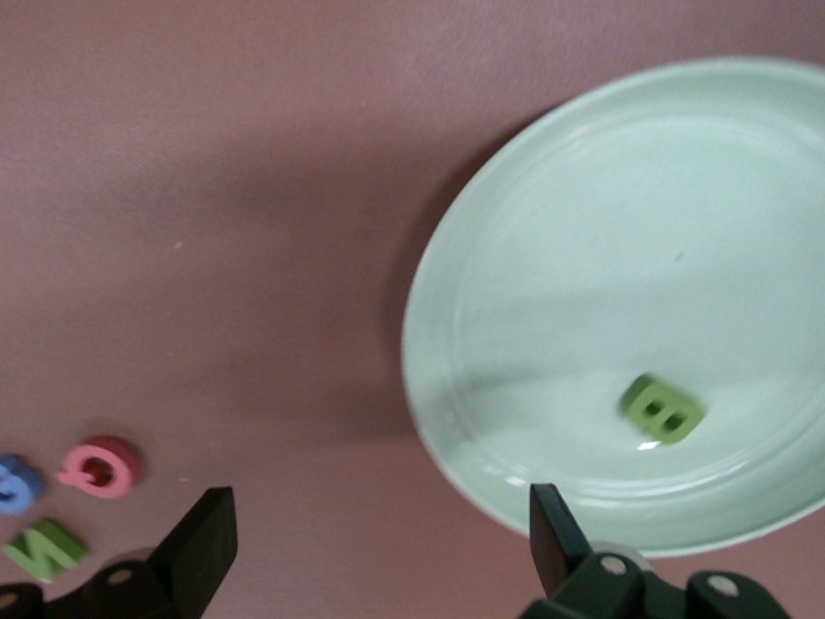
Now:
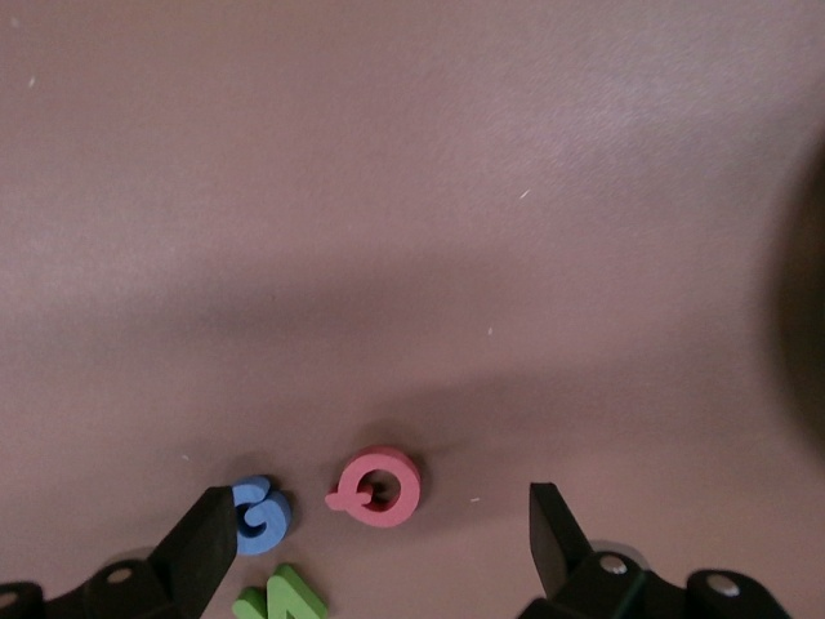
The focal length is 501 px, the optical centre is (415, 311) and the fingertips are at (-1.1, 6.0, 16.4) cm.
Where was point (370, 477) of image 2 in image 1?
[96, 460]
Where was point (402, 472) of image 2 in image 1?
[114, 460]
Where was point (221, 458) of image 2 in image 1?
out of view
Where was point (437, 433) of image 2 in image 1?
[147, 430]
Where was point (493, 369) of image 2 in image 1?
[179, 383]
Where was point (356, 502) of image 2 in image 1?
[81, 479]
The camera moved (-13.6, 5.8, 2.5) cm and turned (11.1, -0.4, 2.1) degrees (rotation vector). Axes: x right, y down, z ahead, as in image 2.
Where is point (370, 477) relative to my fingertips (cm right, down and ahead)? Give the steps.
Same point in image 1: (96, 460)
Lens distortion: small
Corrected for the turn = (96, 460) rotated by (-11.1, 0.4, -2.1) degrees = (82, 586)
Shift in x = 82 - 370 = -288 px
Pixels from centre = 82 - 415 = -333 px
Depth = (focal length · move right - pixels from centre · move ahead) / shift = (501 · (-13.6) - (-333) · 2.5) / (-288) = (-6813.6 - (-832.5)) / (-288) = -5981.1 / (-288) = 20.8 cm
Right of the camera = (x - centre x) · depth / focal length = (370 - 415) · 20.8 / 501 = -1.9 cm
Down from the camera = (y - centre y) · depth / focal length = (477 - 311) · 20.8 / 501 = 6.9 cm
From the fingertips = (right, down, depth) - fingertips = (-1.9, 6.9, 20.8) - (-1.1, 6.0, 16.4) = (-0.8, 0.9, 4.4) cm
Between the fingers? no
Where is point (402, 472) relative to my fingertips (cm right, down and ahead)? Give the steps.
Same point in image 1: (114, 460)
Lens distortion: small
Corrected for the turn = (114, 460) rotated by (-11.1, 0.4, -2.1) degrees = (102, 585)
Shift in x = 102 - 402 = -300 px
Pixels from centre = 102 - 415 = -313 px
Depth = (focal length · move right - pixels from centre · move ahead) / shift = (501 · (-13.6) - (-313) · 2.5) / (-300) = (-6813.6 - (-782.5)) / (-300) = -6031.1 / (-300) = 20.1 cm
Right of the camera = (x - centre x) · depth / focal length = (402 - 415) · 20.1 / 501 = -0.5 cm
Down from the camera = (y - centre y) · depth / focal length = (472 - 311) · 20.1 / 501 = 6.5 cm
From the fingertips = (right, down, depth) - fingertips = (-0.5, 6.5, 20.1) - (-1.1, 6.0, 16.4) = (0.6, 0.5, 3.7) cm
Between the fingers? no
